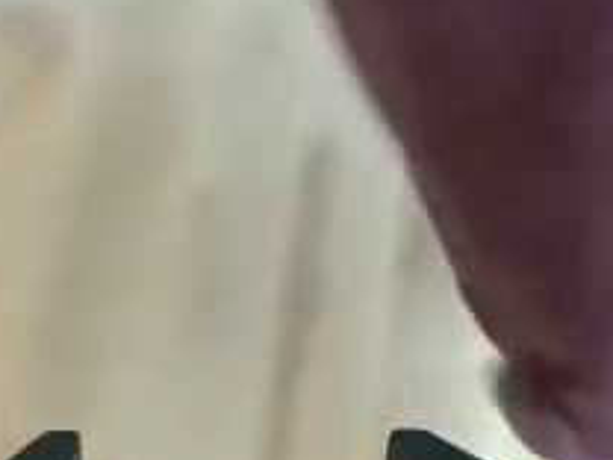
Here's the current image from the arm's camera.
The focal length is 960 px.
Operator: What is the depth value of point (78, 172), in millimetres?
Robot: 285 millimetres
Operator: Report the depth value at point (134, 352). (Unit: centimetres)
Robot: 27.4 centimetres
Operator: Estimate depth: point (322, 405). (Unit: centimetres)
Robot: 30.4 centimetres
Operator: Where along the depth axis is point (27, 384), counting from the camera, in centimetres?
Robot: 25.3 centimetres
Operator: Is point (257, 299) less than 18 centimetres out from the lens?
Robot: nope
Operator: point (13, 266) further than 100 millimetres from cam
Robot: yep
